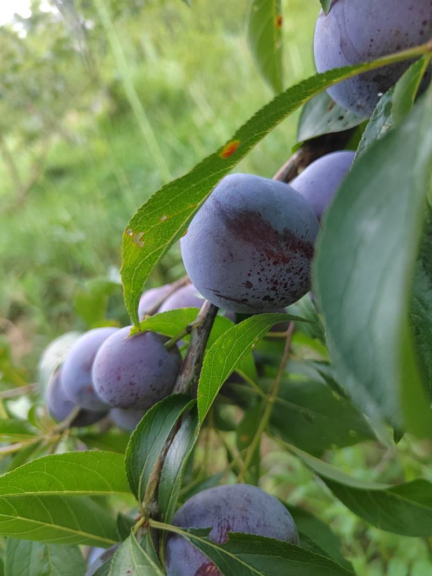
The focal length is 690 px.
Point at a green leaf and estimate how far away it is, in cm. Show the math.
Position in the image: (204, 178)
Endpoints: (121, 271), (423, 49)
Apparent span = sqrt((423 - 121)**2 + (271 - 49)**2) = 375 px
True span ~ 10.6 cm
Distance from the camera = focal length * true span / apparent span = 690 * 10.6 / 375 = 19.5 cm
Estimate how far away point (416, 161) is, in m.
0.15
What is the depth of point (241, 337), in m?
0.23
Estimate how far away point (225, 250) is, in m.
0.22
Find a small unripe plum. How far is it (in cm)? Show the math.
Position in the image: (251, 245)
Endpoints: (230, 310), (272, 181)
Apparent span = sqrt((272 - 230)**2 + (310 - 181)**2) = 136 px
True span ~ 4.4 cm
Distance from the camera = focal length * true span / apparent span = 690 * 4.4 / 136 = 22.3 cm
